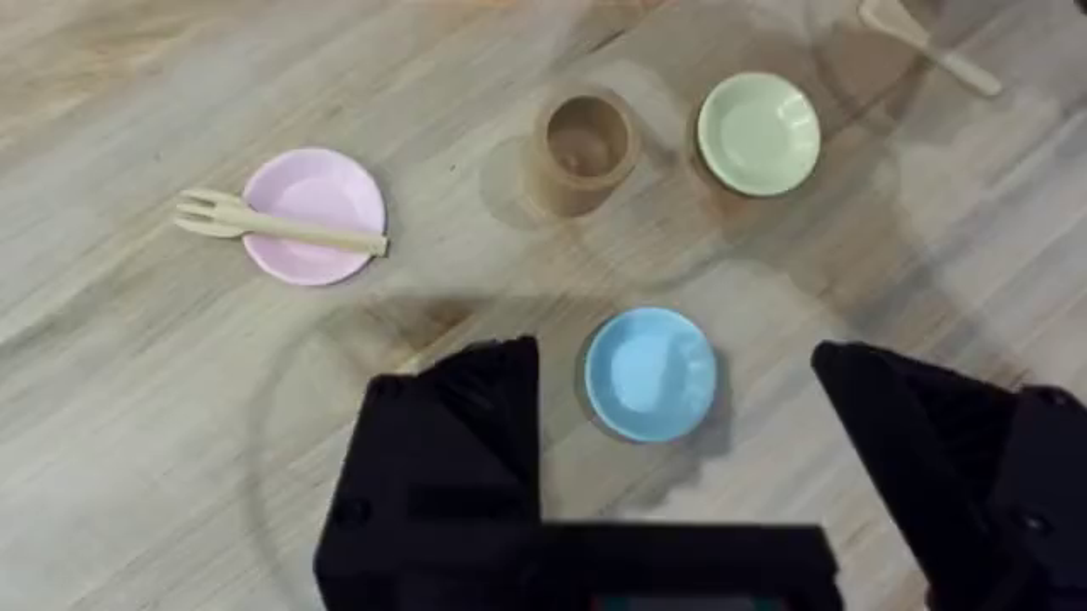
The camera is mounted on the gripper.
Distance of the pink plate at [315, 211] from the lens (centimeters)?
Approximately 35.5 centimeters
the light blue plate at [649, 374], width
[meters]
Approximately 0.082 meters
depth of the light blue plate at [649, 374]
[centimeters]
Approximately 37.0 centimeters
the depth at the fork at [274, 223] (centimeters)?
Approximately 33.9 centimeters
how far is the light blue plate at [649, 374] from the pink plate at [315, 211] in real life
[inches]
Approximately 8.5 inches
